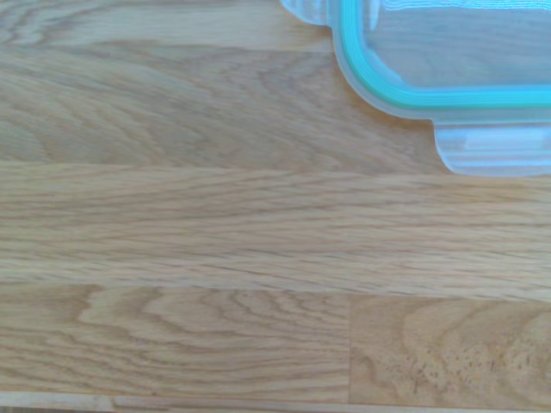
[request] Tell me how far into the scene the lid at 448,60 sits, measured from the camera. [m] Answer in a sentence.
[reply] From the viewpoint of this photo, the lid at 448,60 is 0.216 metres away.
[request] How far back from the lens is the spot at pixel 314,212 in m? Answer in a sentence.
[reply] In this image, the depth of the spot at pixel 314,212 is roughly 0.213 metres.
[request] Estimate the real-world distance between the spot at pixel 56,361 and the spot at pixel 187,276. [m] Answer in a sentence.
[reply] A straight line from the spot at pixel 56,361 to the spot at pixel 187,276 would be 0.063 metres long.
[request] Compute the depth of the spot at pixel 424,100 in camera coordinates. [m] Answer in a sentence.
[reply] The spot at pixel 424,100 is at a depth of 0.210 metres.
[request] How distant is the lid at 448,60 from the spot at pixel 81,344 in m? Answer in a sentence.
[reply] Going straight from the spot at pixel 81,344 to the lid at 448,60 covers 0.191 metres.
